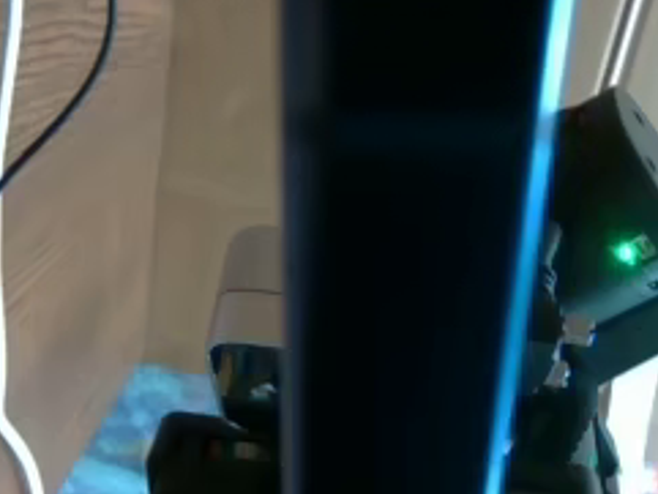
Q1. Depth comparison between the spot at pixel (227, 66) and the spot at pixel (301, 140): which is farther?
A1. The spot at pixel (227, 66).

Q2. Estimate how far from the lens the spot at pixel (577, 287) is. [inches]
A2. ~9.6 in.

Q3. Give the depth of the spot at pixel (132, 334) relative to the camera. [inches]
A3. ~38.0 in.

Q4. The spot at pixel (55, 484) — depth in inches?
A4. ~30.1 in.

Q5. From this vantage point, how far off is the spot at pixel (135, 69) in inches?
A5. ~31.2 in.

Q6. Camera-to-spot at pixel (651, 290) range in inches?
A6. ~9.6 in.

